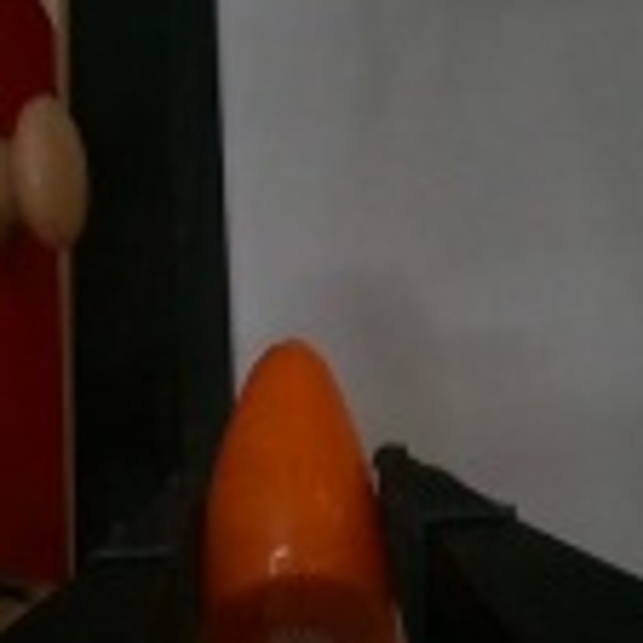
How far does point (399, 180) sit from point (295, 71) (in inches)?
1.73

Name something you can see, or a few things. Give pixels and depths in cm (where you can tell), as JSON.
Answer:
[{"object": "white mat", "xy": [628, 261], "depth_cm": 25.5}, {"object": "carrot", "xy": [301, 548]}]

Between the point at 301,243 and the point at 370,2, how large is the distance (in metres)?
0.07

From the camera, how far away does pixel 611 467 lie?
0.24m

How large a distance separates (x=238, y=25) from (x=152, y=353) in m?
0.09

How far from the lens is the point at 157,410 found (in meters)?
0.26

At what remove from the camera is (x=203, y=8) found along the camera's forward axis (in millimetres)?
296

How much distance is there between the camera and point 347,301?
26.0 centimetres

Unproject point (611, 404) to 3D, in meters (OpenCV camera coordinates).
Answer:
(0.077, 0.017, 0.244)

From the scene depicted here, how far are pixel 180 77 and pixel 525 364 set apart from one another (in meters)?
0.13

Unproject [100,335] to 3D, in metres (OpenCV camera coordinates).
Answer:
(-0.066, 0.003, 0.265)

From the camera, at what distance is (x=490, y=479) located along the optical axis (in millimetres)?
241

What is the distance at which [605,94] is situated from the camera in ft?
0.89

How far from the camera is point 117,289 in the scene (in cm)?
26.9

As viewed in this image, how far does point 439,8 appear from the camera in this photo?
0.939 ft
